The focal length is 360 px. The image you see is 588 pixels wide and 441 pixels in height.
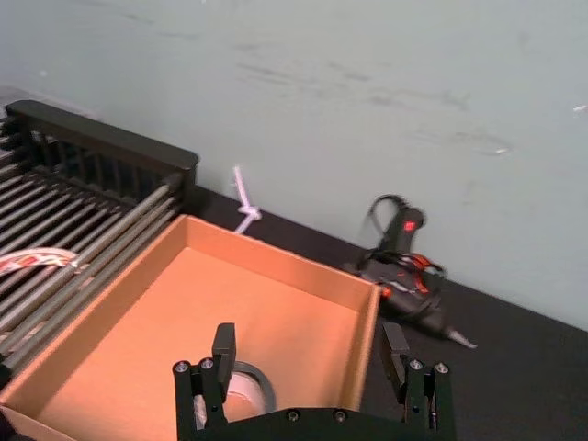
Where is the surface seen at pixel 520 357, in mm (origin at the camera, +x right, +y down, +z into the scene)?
(212, 125, 339)

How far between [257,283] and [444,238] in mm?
207

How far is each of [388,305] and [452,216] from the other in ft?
0.397

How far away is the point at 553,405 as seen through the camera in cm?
30.6

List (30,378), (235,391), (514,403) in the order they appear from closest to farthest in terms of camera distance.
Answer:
(30,378), (235,391), (514,403)

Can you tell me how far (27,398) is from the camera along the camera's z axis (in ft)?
0.723

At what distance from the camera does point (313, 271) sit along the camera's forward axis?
0.338 metres

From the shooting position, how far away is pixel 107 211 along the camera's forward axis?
38.1 centimetres

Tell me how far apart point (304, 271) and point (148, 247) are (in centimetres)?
14.1

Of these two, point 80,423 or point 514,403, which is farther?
point 514,403

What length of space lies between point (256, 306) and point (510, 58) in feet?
0.974

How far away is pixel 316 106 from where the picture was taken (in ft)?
1.189

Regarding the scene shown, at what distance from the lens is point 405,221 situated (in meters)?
0.362

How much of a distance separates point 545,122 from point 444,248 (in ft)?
0.512

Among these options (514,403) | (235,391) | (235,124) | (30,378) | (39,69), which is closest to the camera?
(30,378)

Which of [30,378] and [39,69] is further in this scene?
[39,69]

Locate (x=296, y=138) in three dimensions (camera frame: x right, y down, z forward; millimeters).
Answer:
(0, -94, 390)

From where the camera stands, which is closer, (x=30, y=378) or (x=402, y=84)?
(x=30, y=378)

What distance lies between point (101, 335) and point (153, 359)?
45 millimetres

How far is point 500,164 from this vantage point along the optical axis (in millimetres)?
333

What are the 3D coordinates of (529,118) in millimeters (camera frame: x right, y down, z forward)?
(198, -91, 304)

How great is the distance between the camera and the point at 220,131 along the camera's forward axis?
42.0 centimetres

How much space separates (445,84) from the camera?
31.2 centimetres
